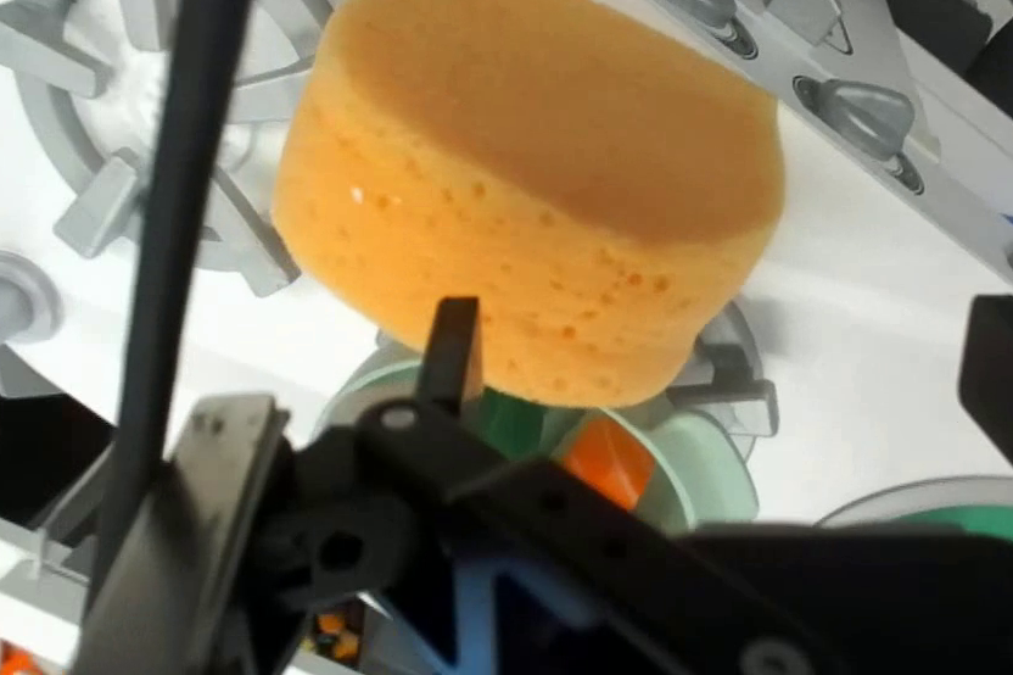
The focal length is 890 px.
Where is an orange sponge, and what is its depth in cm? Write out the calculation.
Position in the image: (520, 165)
Opposite edges: (309, 76), (738, 291)
Apparent span = √((738 − 309)² + (291 − 76)²) = 480 px
Physical span ≈ 10.9 cm
Distance = focal length × physical span / apparent span = 890 × 10.9 / 480 = 20.2 cm
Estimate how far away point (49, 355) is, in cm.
39.6
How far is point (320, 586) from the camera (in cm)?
11.3
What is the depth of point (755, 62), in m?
0.300
